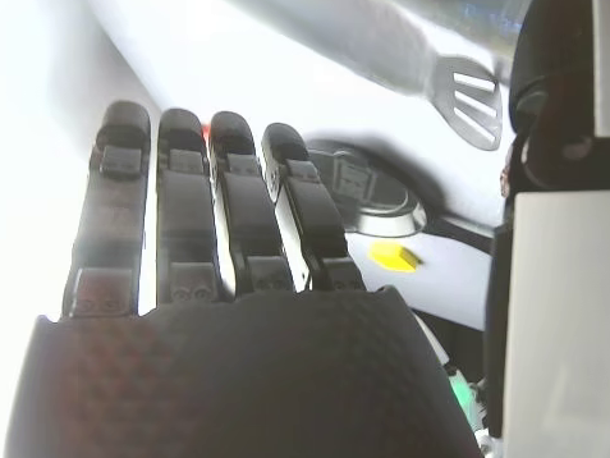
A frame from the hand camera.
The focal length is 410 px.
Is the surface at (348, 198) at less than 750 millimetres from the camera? Yes
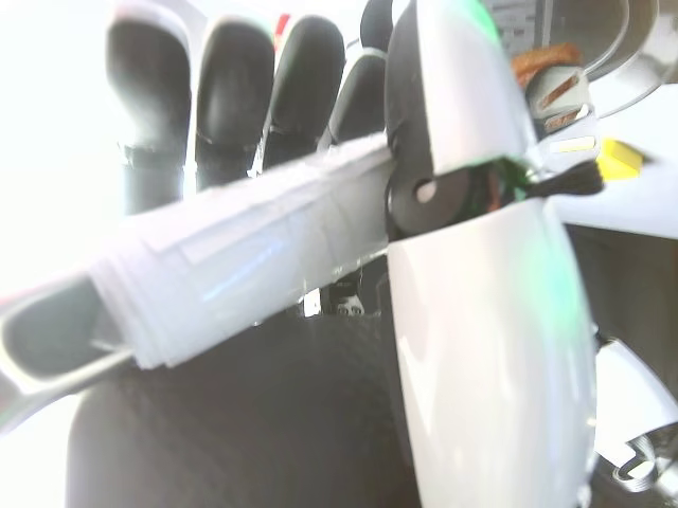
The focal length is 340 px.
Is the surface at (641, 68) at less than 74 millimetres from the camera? No
